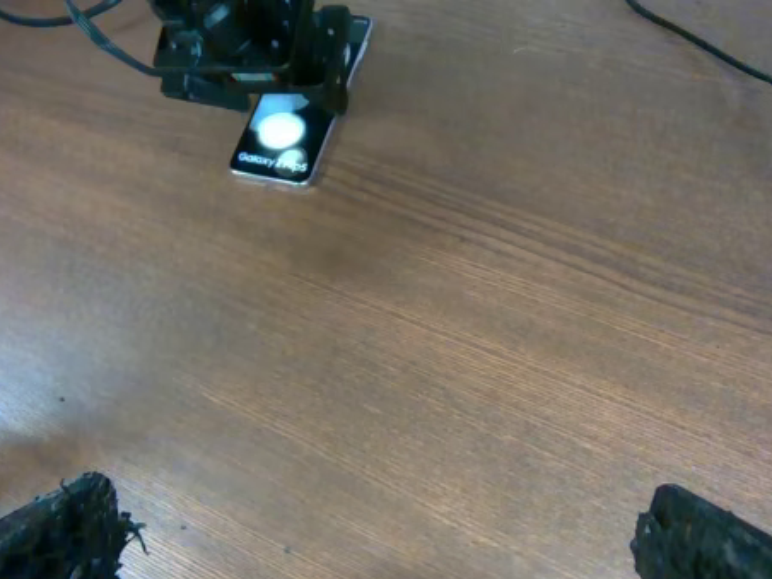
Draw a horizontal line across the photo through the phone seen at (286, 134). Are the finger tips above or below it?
below
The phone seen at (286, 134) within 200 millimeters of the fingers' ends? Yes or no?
no
